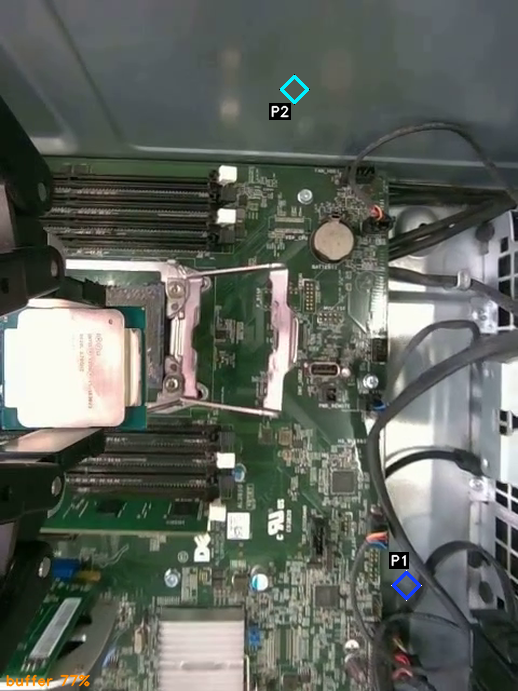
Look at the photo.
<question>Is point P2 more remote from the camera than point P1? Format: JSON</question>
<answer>{"value": false}</answer>
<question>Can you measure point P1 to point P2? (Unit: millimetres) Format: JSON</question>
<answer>{"value_mm": 246}</answer>
